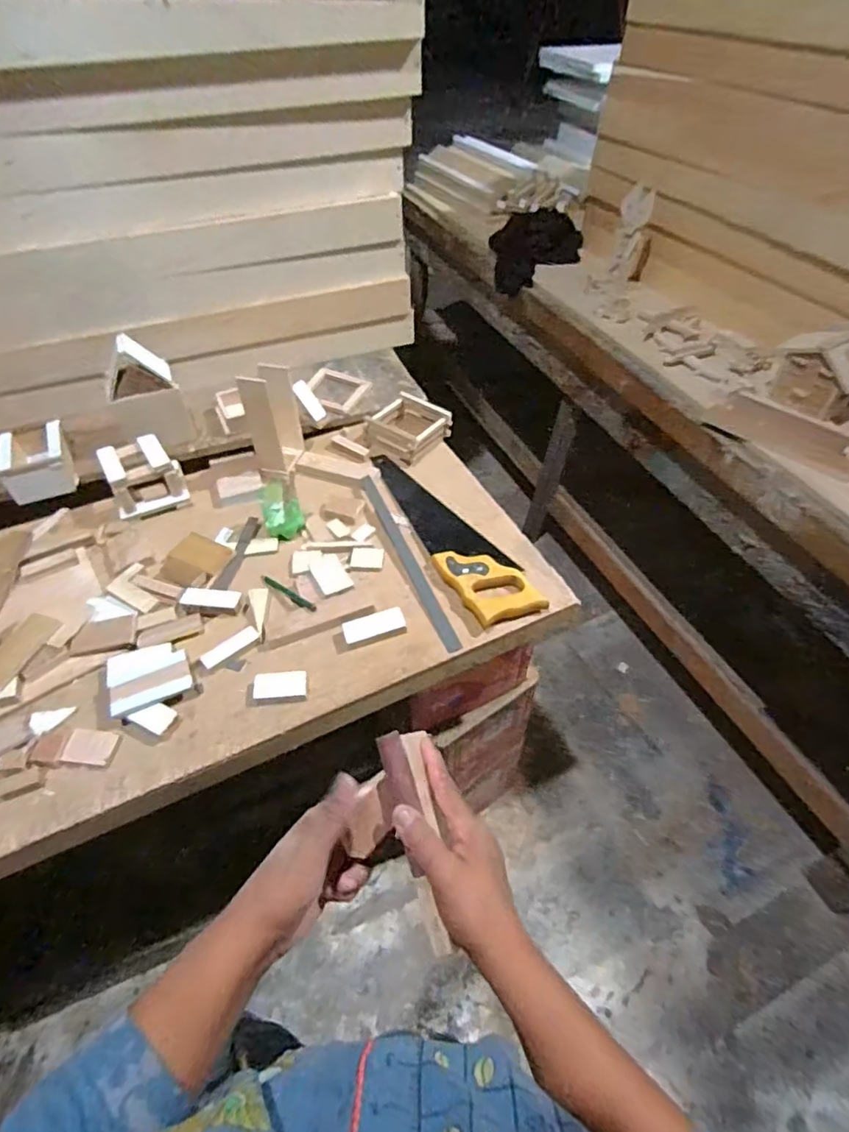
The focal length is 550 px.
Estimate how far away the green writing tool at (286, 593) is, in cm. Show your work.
Edges: (262, 576), (315, 611)
True span across the line of sight ~ 8.7 cm
Span in the image = sqrt((315 - 262)**2 + (611 - 576)**2) = 64 px
Distance = focal length * true span / span in the image = 550 * 8.7 / 64 = 74.8 cm
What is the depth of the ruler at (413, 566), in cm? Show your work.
Edges: (363, 476), (455, 652)
True span across the line of sight ~ 29.3 cm
Span in the image = sqrt((455 - 363)**2 + (652 - 476)**2) = 199 px
Distance = focal length * true span / span in the image = 550 * 29.3 / 199 = 81.0 cm
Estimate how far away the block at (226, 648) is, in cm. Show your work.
Edges: (202, 666), (258, 631)
True span across the line of sight ~ 8.4 cm
Span in the image = sqrt((258 - 202)**2 + (666 - 631)**2) = 66 px
Distance = focal length * true span / span in the image = 550 * 8.4 / 66 = 70.0 cm
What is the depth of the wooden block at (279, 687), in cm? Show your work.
Edges: (251, 690), (308, 685)
True span across the line of sight ~ 6.9 cm
Span in the image = sqrt((308 - 251)**2 + (690 - 685)**2) = 57 px
Distance = focal length * true span / span in the image = 550 * 6.9 / 57 = 66.6 cm
